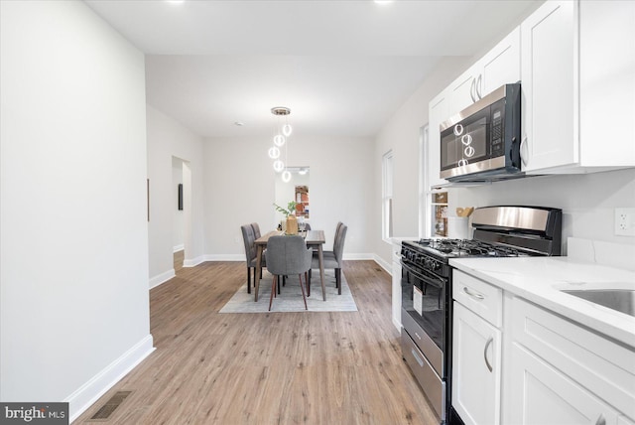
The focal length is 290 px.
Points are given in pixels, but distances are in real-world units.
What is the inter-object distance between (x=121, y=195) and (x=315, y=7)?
1871 mm

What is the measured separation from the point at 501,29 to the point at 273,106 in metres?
3.02

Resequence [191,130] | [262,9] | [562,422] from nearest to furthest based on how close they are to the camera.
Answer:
[562,422] → [262,9] → [191,130]

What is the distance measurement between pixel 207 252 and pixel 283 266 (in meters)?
3.70

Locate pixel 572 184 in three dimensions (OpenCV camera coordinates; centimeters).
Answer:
(137, -15, 154)

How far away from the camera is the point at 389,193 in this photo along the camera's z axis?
18.6ft

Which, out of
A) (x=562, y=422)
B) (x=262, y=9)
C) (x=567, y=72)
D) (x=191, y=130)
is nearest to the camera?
(x=562, y=422)

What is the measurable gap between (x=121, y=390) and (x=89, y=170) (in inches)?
57.3

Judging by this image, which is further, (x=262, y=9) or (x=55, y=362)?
(x=262, y=9)

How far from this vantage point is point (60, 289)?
159cm

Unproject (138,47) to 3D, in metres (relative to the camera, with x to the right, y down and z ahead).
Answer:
(-1.44, -1.32, 2.30)

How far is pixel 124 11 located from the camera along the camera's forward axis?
73.7 inches

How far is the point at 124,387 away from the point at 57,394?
0.43 m

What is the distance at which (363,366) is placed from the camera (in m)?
2.15

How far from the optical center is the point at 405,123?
4.18 metres

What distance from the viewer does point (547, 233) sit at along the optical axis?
63.1 inches

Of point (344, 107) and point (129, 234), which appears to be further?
point (344, 107)

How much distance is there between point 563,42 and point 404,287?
1.65m

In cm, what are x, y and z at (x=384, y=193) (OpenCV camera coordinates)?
(135, -39, 576)

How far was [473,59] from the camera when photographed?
244cm

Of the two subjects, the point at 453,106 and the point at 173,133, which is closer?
the point at 453,106

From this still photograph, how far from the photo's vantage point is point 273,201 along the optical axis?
631cm

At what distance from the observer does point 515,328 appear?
3.58 feet
